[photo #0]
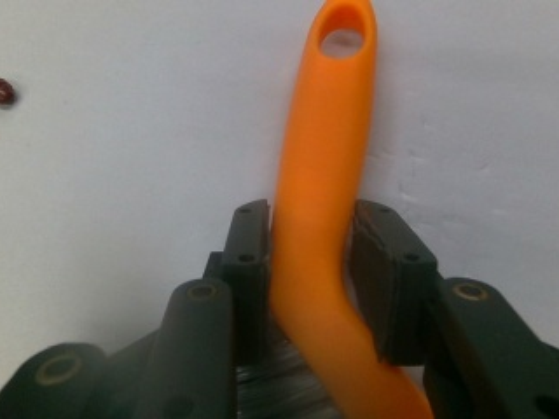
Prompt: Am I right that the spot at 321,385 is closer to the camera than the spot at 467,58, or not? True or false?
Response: True

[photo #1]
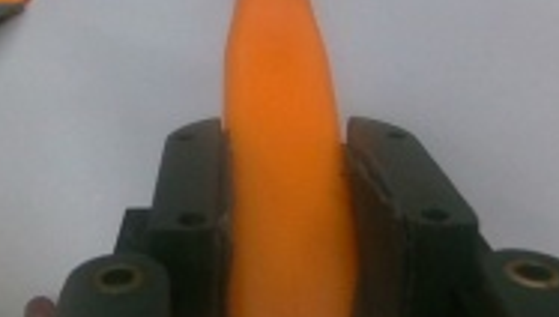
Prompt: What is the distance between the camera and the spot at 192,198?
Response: 8.1 centimetres

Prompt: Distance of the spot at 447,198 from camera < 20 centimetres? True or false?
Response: True

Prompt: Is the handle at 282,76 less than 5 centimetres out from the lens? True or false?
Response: False

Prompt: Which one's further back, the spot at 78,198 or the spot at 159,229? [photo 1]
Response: The spot at 78,198

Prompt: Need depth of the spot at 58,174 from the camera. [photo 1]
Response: 20.1 centimetres

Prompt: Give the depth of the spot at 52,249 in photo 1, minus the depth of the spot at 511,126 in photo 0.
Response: 6.7 centimetres

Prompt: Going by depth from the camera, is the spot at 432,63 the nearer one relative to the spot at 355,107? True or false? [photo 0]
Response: False

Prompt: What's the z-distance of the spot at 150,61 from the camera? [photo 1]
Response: 23.2 centimetres

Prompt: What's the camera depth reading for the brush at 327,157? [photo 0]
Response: 9.2 centimetres

